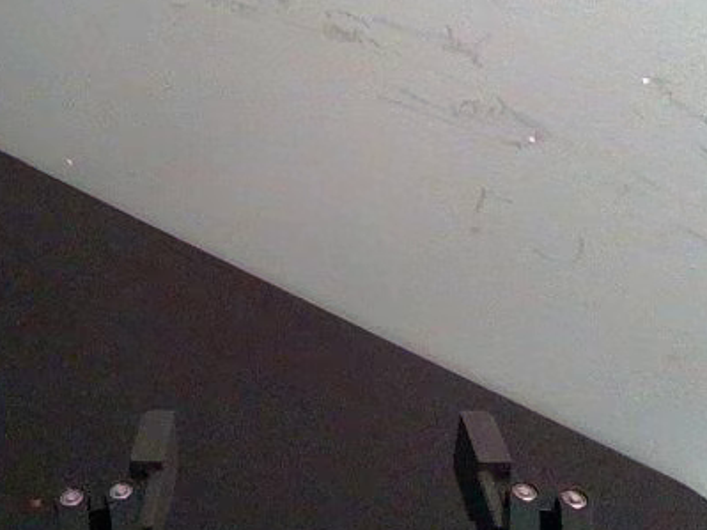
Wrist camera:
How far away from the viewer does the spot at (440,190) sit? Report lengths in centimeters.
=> 41.1 centimeters
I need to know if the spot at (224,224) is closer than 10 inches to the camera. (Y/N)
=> N
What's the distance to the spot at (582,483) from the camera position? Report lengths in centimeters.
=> 41.8 centimeters
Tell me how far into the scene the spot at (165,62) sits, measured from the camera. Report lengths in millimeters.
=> 411 millimeters
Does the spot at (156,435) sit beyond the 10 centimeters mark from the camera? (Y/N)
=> Y
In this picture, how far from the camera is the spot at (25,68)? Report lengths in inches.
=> 17.0 inches
